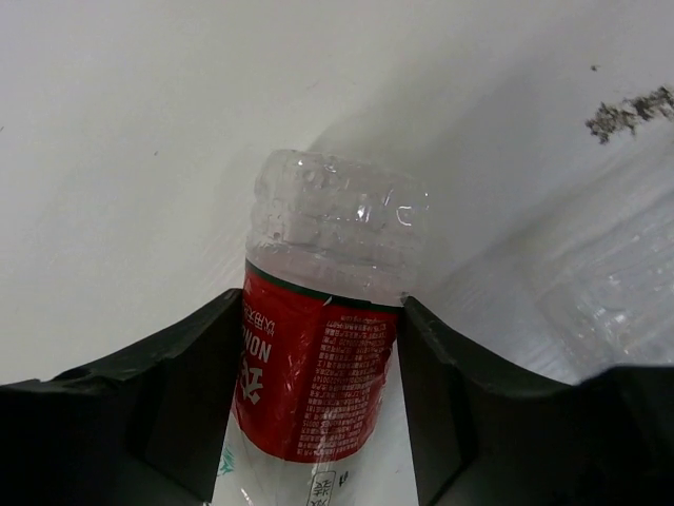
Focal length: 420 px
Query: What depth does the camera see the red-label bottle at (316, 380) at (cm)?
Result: 12.3 centimetres
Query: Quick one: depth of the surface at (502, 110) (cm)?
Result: 16.1 centimetres
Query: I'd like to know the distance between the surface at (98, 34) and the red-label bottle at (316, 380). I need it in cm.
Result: 18.6 centimetres
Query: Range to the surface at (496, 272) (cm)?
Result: 17.0 centimetres
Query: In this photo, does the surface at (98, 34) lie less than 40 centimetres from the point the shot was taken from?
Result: yep
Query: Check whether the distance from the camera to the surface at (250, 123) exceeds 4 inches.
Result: yep
